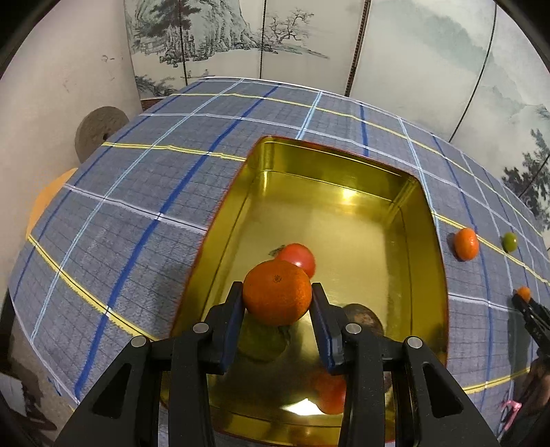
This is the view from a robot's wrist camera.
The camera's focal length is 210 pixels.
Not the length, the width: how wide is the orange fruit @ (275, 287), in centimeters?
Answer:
3.6cm
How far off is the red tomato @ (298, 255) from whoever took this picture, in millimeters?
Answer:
150mm
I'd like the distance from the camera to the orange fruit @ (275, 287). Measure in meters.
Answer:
0.104m
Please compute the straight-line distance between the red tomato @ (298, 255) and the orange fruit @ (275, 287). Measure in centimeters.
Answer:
5.1cm
